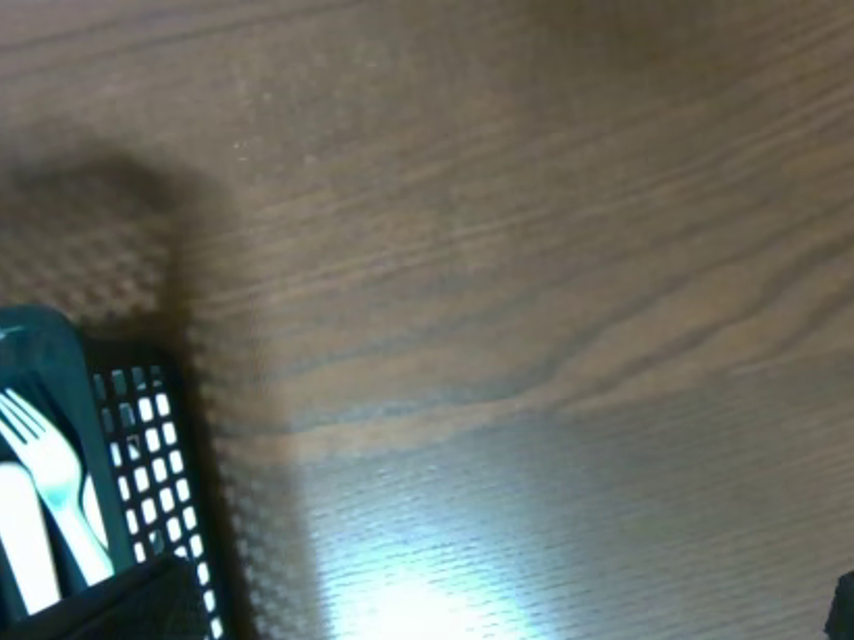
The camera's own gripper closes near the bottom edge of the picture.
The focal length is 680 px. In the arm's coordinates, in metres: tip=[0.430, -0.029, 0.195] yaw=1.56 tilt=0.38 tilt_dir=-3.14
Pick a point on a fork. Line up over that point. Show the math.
Fork: at (42, 447)
Going straight down, the gripper lands at: (514, 426)
Error right in the image ≈ -0.209 m
Error up in the image ≈ -0.010 m
Image right, in the arm's axes = (cos(yaw), sin(yaw)) = (cos(1.56), sin(1.56)) = (0.011, 1.000)
Image up, in the arm's axes = (-sin(yaw), cos(yaw)) = (-1.000, 0.011)
Move = error right × image right + error up × image up = -0.209 × (0.011, 1.000) + (-0.010) × (-1.000, 0.011) = (0.008, -0.209) m
New position = tip + move = (0.430, -0.029) + (0.008, -0.209) = (0.438, -0.238) m
Length of the move = √(0.008² + (-0.209)²) = 0.209 m
Lined up already (within 0.02 m)? 0.209 ≥ 0.02, so no
